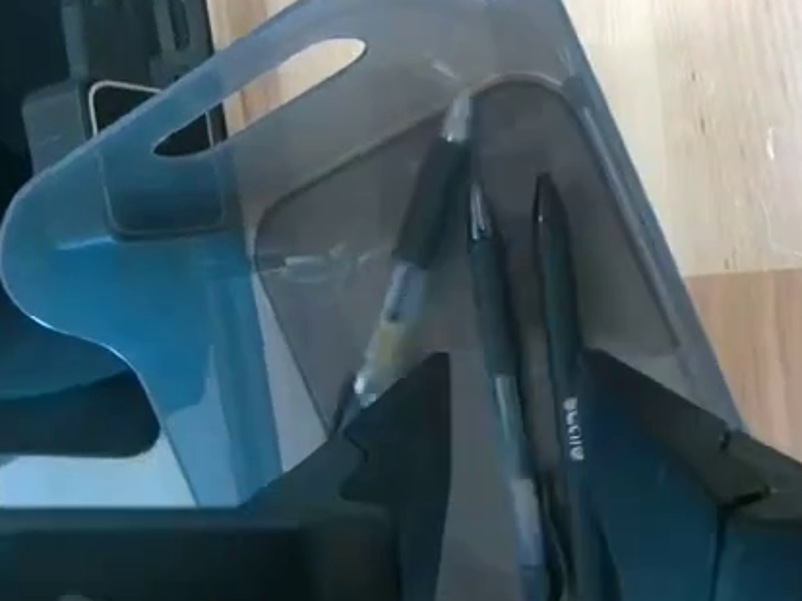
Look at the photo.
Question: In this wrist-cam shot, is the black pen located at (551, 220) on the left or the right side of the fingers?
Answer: right

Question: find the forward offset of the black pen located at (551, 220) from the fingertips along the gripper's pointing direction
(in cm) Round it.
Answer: 8 cm

